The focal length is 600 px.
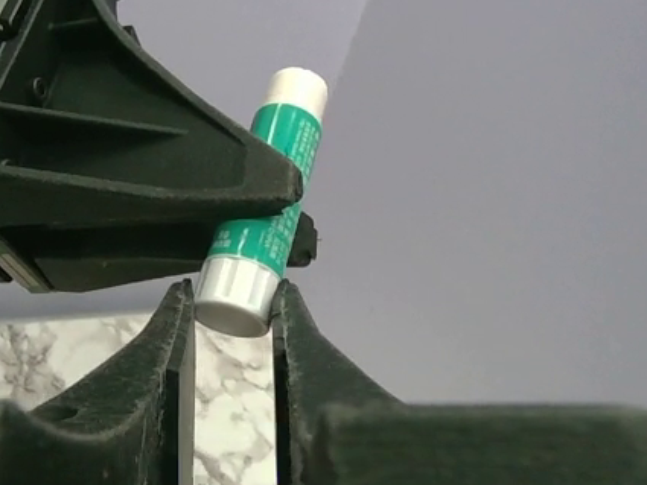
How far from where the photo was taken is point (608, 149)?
574mm

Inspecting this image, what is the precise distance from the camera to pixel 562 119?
604 millimetres

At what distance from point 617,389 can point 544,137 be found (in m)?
0.248

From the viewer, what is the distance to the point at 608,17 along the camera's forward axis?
1.867ft

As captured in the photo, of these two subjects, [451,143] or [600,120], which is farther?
[451,143]

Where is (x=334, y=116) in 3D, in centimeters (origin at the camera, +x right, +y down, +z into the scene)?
(1.4, -17.8, 84.0)

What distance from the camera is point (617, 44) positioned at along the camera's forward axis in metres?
0.565

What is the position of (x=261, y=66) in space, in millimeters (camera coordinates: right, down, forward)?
(-78, -221, 735)

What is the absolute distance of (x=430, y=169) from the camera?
0.721 metres

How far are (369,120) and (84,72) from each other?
646 mm

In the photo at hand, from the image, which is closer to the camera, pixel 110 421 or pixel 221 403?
pixel 110 421

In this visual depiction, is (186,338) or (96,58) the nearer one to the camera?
(186,338)

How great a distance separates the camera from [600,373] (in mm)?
579

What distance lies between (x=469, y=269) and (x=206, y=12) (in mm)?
412

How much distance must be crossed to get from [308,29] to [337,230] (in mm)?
271

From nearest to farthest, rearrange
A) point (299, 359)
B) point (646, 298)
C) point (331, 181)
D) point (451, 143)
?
point (299, 359) < point (646, 298) < point (451, 143) < point (331, 181)

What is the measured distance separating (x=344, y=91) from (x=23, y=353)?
1.729ft

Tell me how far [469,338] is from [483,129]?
230 mm

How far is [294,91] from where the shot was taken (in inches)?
6.40

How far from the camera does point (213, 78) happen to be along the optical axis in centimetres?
70.7

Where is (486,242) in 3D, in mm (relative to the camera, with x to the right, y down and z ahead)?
(175, -1, 667)

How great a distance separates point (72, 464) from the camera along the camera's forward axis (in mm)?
44

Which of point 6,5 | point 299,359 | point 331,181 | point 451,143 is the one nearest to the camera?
point 299,359
